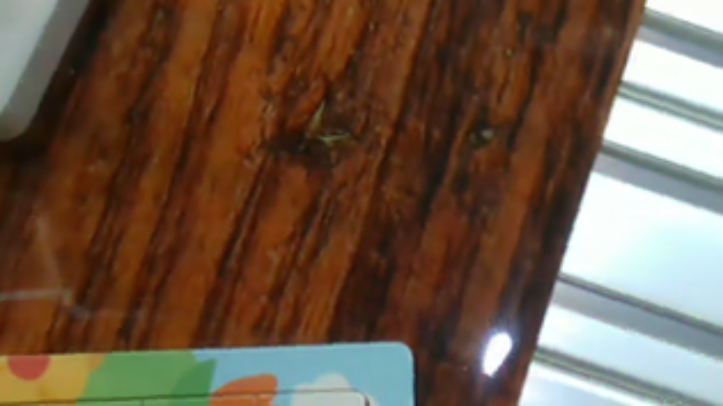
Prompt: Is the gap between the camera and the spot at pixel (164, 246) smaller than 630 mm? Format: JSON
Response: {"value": true}

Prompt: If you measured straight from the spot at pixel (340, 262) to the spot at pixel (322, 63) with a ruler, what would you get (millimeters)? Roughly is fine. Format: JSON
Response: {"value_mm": 57}

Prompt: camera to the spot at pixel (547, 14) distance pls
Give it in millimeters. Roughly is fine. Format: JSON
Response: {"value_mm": 308}

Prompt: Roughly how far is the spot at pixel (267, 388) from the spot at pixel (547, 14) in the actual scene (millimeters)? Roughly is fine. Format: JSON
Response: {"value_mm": 133}

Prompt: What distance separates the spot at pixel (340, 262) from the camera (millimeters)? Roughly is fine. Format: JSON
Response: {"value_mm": 293}

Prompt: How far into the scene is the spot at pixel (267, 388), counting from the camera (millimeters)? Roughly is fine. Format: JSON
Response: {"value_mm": 281}

